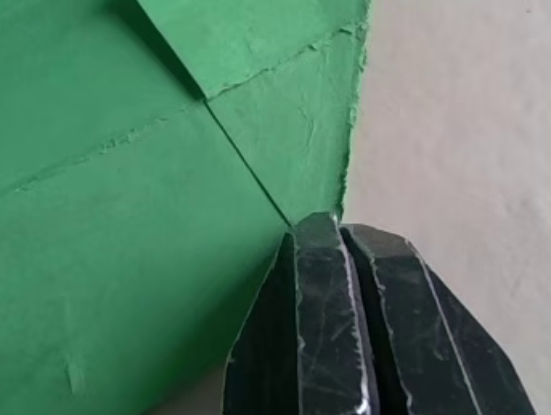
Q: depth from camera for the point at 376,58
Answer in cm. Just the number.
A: 11.6
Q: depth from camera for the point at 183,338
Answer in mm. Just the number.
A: 100
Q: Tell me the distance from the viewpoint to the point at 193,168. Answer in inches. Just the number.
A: 4.3
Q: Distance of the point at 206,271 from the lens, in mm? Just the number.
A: 104
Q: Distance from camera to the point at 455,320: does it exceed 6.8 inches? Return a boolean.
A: False
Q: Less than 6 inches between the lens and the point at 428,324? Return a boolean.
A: True
